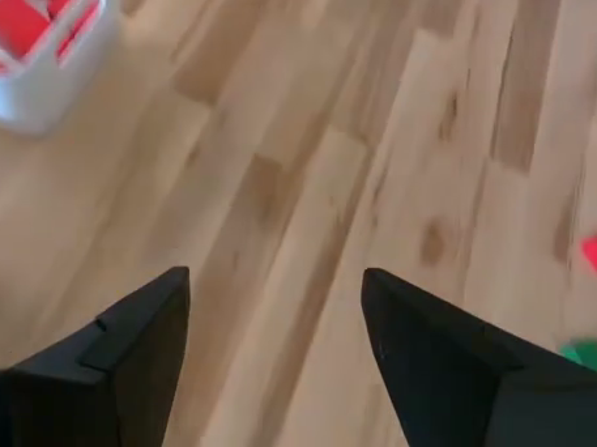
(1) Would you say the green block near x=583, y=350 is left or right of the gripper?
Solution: right
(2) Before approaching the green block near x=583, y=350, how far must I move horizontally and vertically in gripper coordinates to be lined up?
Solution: right: 23.5 cm, down: 14.0 cm
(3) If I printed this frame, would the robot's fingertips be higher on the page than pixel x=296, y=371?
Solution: yes
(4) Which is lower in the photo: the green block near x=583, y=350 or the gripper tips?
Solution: the green block near x=583, y=350
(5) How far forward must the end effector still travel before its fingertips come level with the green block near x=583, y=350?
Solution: 15.6 cm
